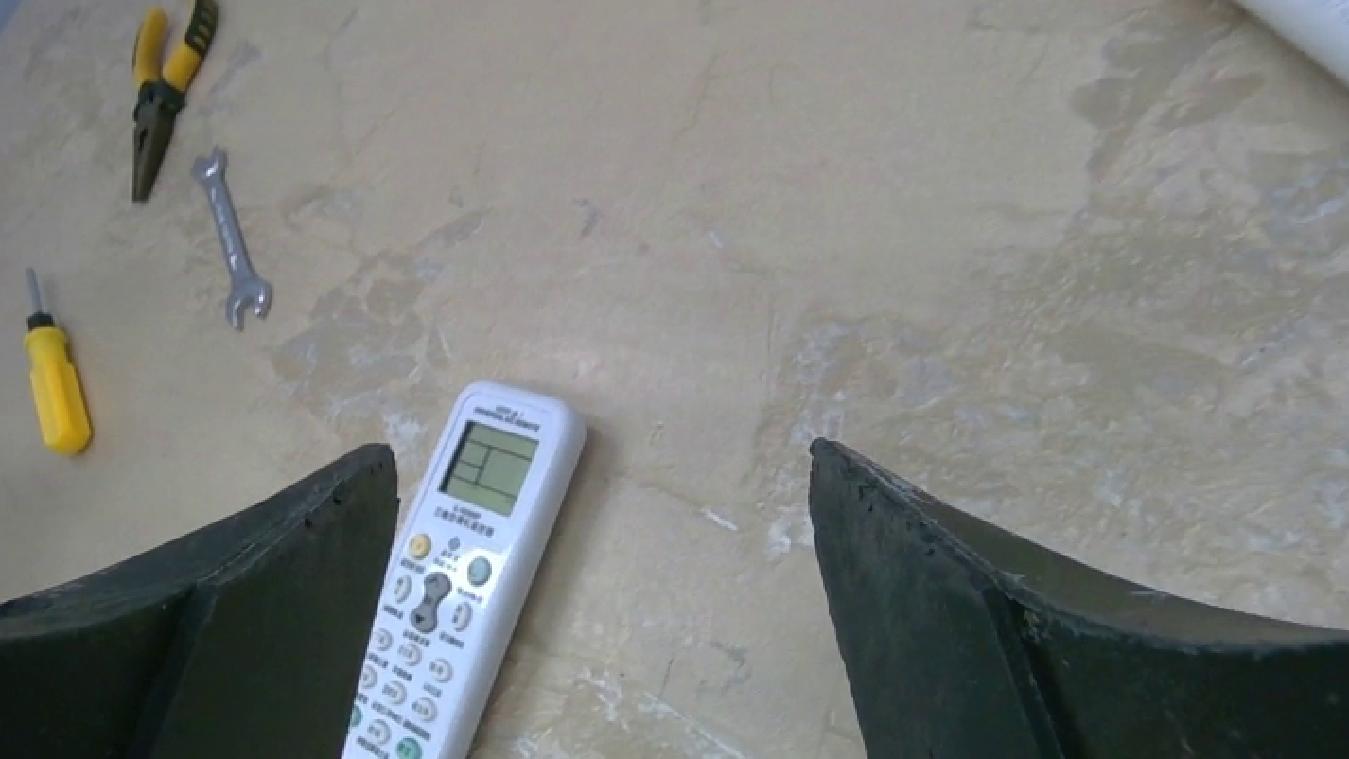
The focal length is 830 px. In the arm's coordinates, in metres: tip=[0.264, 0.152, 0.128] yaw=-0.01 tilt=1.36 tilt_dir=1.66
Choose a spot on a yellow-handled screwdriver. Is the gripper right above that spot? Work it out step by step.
Yellow-handled screwdriver: pixel (55, 385)
Spot straight below the gripper: (772, 583)
Error right in the picture ~ -0.342 m
Error up in the picture ~ 0.122 m
Picture right, in the arm's axes = (cos(yaw), sin(yaw)) = (cos(-0.01), sin(-0.01)) = (1.000, -0.010)
Picture up, in the arm's axes = (-sin(yaw), cos(yaw)) = (0.010, 1.000)
Move = error right * picture right + error up * picture up = -0.342 * (1.000, -0.010) + 0.122 * (0.010, 1.000) = (-0.341, 0.125) m
Target = tip + move = (0.264, 0.152) + (-0.341, 0.125) = (-0.077, 0.277) m
Distance to move = sqrt((-0.341)**2 + 0.125**2) = 0.363 m
Lined up (within 0.02 m)? 0.363 >= 0.02, so no
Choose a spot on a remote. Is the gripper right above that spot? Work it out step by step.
Remote: pixel (468, 549)
Spot straight below the gripper: (772, 583)
Error right in the picture ~ -0.088 m
Error up in the picture ~ 0.014 m
Picture right, in the arm's axes = (cos(yaw), sin(yaw)) = (cos(-0.01), sin(-0.01)) = (1.000, -0.010)
Picture up, in the arm's axes = (-sin(yaw), cos(yaw)) = (0.010, 1.000)
Move = error right * picture right + error up * picture up = -0.088 * (1.000, -0.010) + 0.014 * (0.010, 1.000) = (-0.088, 0.015) m
Target = tip + move = (0.264, 0.152) + (-0.088, 0.015) = (0.176, 0.167) m
Distance to move = sqrt((-0.088)**2 + 0.015**2) = 0.089 m
Lined up (within 0.02 m)? 0.089 >= 0.02, so no
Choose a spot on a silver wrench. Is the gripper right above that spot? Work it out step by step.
Silver wrench: pixel (250, 290)
Spot straight below the gripper: (772, 583)
Error right in the picture ~ -0.232 m
Error up in the picture ~ 0.154 m
Picture right, in the arm's axes = (cos(yaw), sin(yaw)) = (cos(-0.01), sin(-0.01)) = (1.000, -0.010)
Picture up, in the arm's axes = (-sin(yaw), cos(yaw)) = (0.010, 1.000)
Move = error right * picture right + error up * picture up = -0.232 * (1.000, -0.010) + 0.154 * (0.010, 1.000) = (-0.230, 0.156) m
Target = tip + move = (0.264, 0.152) + (-0.230, 0.156) = (0.034, 0.308) m
Distance to move = sqrt((-0.230)**2 + 0.156**2) = 0.278 m
Lined up (within 0.02 m)? 0.278 >= 0.02, so no
